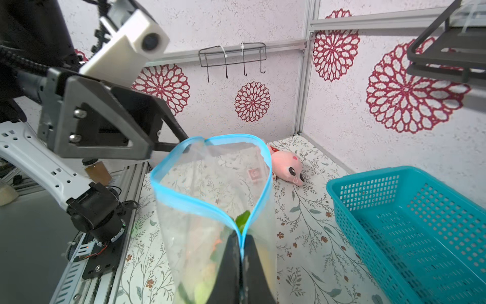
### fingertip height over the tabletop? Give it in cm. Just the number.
32.4

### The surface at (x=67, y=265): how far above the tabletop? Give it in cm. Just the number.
0.0

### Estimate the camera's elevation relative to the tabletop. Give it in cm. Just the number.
41.8

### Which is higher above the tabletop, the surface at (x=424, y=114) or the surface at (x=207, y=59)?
surface at (x=207, y=59)

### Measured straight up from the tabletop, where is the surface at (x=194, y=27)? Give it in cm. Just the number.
43.7

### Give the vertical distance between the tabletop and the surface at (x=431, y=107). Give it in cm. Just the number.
24.7

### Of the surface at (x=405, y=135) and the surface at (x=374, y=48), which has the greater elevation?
surface at (x=374, y=48)

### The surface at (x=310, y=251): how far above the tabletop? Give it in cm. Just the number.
0.0

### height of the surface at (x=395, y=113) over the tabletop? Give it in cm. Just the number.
21.1

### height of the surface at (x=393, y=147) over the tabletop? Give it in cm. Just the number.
12.6

